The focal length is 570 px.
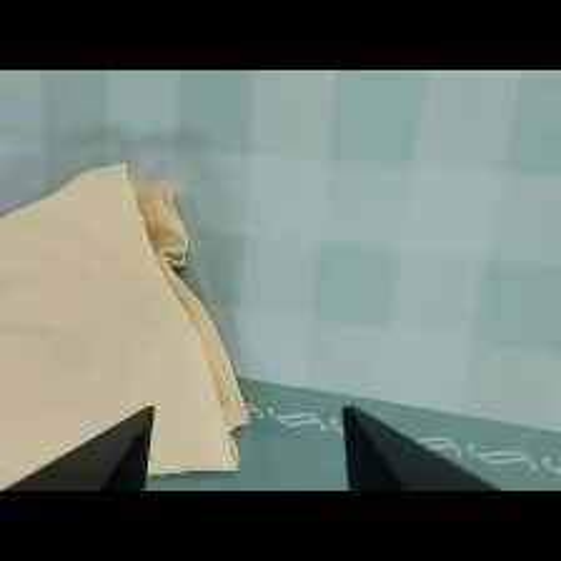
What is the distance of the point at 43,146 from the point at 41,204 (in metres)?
0.03

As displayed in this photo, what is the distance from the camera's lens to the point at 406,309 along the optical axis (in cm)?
29.4

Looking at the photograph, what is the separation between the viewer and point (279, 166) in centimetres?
29.1

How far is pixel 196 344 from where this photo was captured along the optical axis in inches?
13.16

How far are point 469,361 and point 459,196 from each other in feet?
0.28

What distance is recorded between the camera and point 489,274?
27.8 cm

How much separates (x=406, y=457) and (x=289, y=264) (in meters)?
0.17

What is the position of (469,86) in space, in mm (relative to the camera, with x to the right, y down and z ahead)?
(101, -101, 258)

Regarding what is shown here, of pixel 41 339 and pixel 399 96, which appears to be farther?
pixel 41 339

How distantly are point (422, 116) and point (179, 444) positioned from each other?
0.23m

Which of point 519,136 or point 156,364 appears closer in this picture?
point 519,136

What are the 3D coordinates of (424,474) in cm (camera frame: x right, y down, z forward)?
(4.4, 4.0, 14.0)

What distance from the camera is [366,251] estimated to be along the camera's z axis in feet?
0.95

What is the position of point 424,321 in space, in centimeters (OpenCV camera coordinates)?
(9.3, 0.5, 29.3)

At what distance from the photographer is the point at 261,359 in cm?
32.6

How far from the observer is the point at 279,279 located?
308 mm

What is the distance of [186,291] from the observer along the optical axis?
0.33 meters

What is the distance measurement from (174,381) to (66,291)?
0.08m

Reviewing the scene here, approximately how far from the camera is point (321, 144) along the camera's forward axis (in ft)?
0.92

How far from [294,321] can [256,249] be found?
0.04 meters
